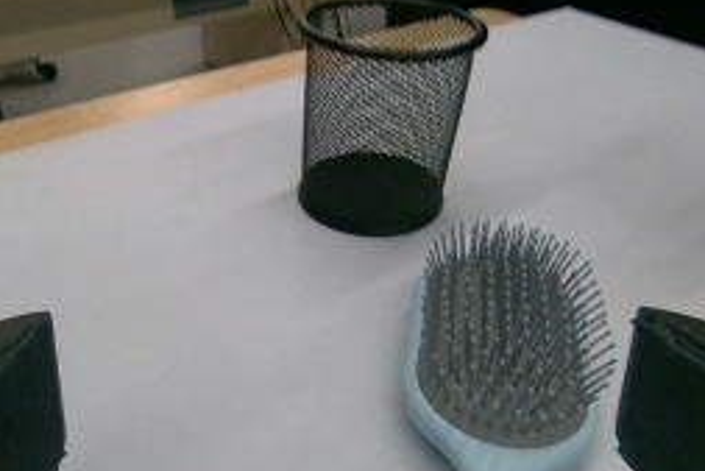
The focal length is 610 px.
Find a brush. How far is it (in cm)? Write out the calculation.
Position in the image: (508, 366)
Edges: (410, 420), (593, 438)
Size in pixels = √((593 − 410)² + (438 − 420)²) = 184 px
Actual size ≈ 6.3 cm
Distance from the camera = focal length × actual size ÷ size in pixels = 610 × 6.3 ÷ 184 = 20.9 cm
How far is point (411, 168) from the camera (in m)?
0.302
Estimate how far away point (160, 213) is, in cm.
34.1
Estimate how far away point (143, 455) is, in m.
0.220
